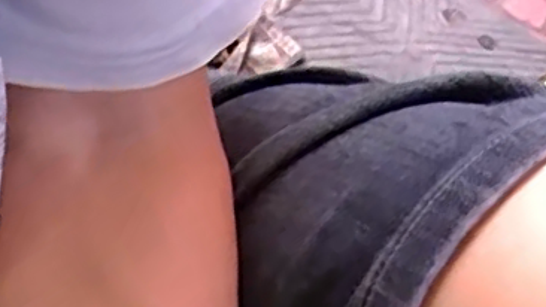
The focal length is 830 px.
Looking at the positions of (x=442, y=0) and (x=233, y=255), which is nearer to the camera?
(x=233, y=255)

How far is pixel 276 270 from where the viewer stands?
27.5 cm

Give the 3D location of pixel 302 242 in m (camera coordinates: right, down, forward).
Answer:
(0.009, 0.029, 0.272)

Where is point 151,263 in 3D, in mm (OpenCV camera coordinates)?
(-39, 35, 270)

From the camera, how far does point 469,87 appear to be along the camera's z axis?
291 millimetres

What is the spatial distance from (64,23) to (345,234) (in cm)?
10.7

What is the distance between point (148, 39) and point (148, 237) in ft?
0.218

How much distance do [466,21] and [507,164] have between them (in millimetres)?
739

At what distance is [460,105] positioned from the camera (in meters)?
0.282

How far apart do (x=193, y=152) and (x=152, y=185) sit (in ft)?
0.065

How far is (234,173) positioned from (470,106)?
87 mm

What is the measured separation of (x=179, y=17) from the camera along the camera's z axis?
24.9 cm

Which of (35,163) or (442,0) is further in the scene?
(442,0)

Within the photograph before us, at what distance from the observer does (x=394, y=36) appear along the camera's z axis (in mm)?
919

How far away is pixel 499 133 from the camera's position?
0.847 feet

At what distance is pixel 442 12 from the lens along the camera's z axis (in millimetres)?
953

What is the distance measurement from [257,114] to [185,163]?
0.048 meters

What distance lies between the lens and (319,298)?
0.263 m

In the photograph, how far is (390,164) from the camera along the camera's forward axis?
265mm

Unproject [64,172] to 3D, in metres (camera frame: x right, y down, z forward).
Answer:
(-0.068, 0.006, 0.271)
